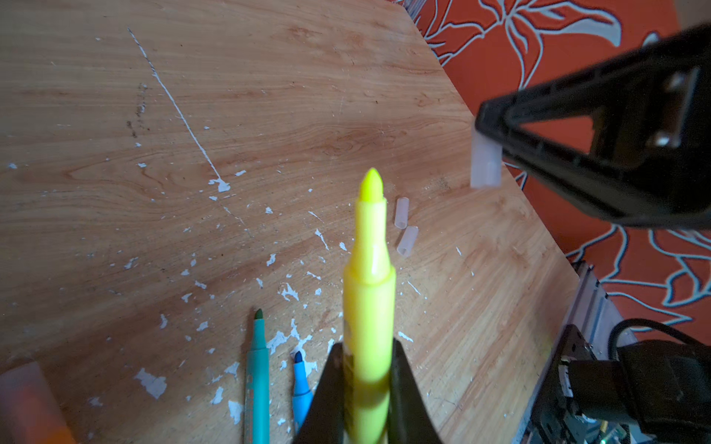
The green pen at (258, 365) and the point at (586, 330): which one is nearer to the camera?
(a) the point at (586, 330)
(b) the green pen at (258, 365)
b
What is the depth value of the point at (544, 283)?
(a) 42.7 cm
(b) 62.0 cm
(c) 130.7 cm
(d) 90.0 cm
a
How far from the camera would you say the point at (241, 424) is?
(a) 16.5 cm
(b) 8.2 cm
a
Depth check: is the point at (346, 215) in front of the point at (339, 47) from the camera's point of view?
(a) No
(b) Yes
b
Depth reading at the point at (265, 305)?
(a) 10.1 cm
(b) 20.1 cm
b
